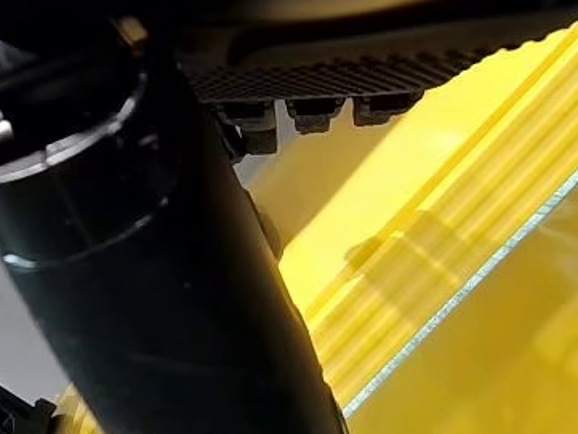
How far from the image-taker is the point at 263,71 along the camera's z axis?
0.065 m

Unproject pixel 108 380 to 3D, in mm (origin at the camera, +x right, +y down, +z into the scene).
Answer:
(-23, 21, 61)

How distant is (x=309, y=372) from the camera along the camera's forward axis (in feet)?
0.252

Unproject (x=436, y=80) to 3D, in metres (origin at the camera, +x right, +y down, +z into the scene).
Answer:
(0.023, -0.021, 0.078)

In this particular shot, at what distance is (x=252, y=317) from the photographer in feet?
0.213

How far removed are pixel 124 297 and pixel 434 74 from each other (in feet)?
0.177

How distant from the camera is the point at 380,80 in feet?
0.238

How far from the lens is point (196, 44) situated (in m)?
0.056

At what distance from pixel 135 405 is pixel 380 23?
0.057 m

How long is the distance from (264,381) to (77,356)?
1.00 inches

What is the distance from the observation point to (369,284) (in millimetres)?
238

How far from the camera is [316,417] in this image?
7.7 centimetres

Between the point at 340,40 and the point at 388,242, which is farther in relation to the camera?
the point at 388,242

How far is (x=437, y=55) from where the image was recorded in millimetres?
65

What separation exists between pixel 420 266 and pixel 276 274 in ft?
0.582

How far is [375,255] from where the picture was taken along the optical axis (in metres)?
0.241

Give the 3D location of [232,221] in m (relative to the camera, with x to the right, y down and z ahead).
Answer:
(-0.007, 0.000, 0.063)

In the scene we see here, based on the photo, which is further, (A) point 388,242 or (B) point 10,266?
(A) point 388,242
